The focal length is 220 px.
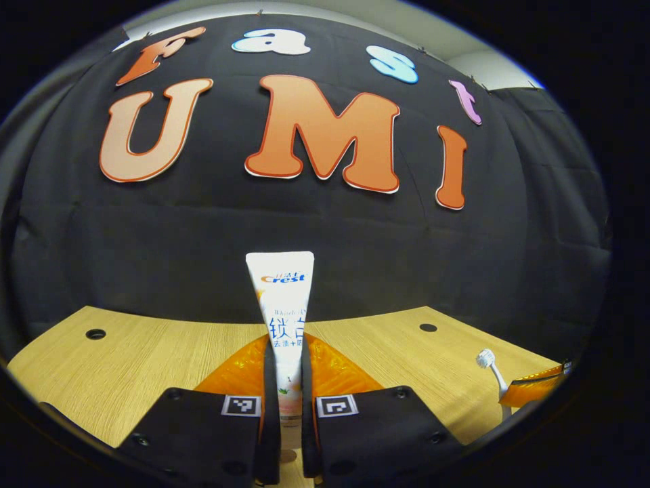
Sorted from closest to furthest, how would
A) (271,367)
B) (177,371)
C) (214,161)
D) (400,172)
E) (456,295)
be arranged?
(271,367) < (177,371) < (214,161) < (400,172) < (456,295)

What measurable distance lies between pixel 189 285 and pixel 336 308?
379 millimetres

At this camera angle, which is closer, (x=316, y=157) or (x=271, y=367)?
(x=271, y=367)

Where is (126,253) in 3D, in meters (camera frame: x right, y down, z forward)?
(-0.455, 0.023, 0.338)

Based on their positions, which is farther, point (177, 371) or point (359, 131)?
point (359, 131)

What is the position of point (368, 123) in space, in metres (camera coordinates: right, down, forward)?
(0.123, -0.336, 0.447)

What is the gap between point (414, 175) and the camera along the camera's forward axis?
52.1 centimetres

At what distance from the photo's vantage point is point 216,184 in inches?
15.11

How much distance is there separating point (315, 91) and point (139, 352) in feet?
2.540

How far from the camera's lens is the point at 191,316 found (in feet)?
1.405

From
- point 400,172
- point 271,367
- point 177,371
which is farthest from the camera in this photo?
point 400,172

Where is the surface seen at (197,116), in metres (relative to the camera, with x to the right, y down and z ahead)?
(-0.261, -0.325, 0.327)

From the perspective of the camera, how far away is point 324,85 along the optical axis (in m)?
0.401

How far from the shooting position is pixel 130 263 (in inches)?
13.63

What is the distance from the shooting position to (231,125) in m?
0.361

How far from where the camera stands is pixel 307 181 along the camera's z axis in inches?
17.50

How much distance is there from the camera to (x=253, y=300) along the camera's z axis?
18.62 inches

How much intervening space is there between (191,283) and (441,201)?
0.724 metres

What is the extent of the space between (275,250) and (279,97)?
40.7 centimetres

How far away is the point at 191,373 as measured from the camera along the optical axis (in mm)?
263

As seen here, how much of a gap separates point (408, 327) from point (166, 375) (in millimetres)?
602

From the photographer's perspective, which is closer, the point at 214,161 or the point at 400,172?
the point at 214,161

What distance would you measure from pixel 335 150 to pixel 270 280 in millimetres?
414
